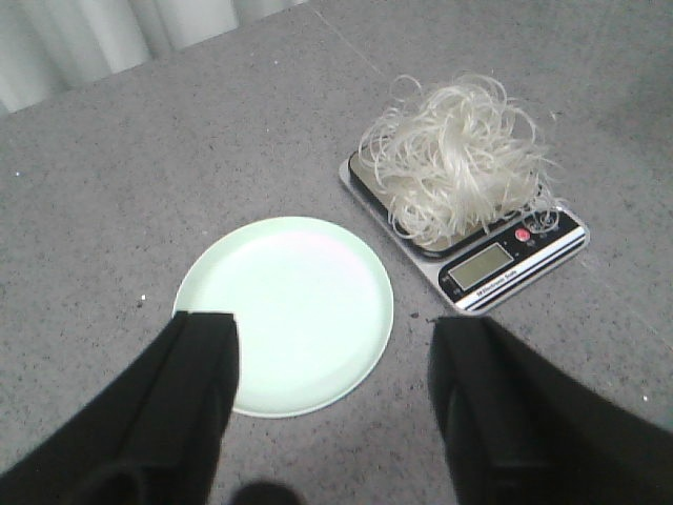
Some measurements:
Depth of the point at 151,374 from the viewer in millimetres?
89 millimetres
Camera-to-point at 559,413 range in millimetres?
75 millimetres
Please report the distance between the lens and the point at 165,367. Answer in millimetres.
91 millimetres
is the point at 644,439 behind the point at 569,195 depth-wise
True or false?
false
